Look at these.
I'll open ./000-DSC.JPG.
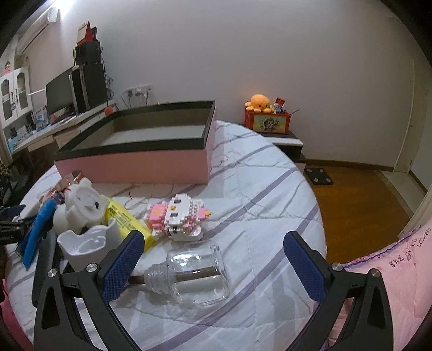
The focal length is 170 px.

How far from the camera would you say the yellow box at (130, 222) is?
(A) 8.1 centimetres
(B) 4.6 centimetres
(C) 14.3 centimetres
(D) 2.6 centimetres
(C) 14.3 centimetres

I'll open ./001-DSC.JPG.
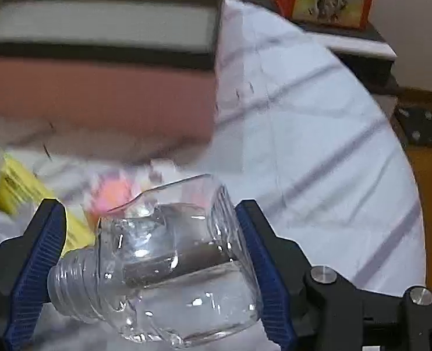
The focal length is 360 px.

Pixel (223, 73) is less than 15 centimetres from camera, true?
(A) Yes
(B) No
(B) No

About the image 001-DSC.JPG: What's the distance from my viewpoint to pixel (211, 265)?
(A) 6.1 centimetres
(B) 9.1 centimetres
(B) 9.1 centimetres

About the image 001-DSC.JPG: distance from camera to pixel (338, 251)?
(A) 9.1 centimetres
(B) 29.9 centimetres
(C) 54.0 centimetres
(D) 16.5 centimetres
(D) 16.5 centimetres

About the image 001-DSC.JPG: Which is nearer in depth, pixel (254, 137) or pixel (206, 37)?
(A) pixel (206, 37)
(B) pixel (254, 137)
(B) pixel (254, 137)

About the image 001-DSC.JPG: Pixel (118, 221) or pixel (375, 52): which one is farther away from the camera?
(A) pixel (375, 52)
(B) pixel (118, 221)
(A) pixel (375, 52)

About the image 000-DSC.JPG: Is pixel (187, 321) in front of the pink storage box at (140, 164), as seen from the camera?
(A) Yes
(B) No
(A) Yes

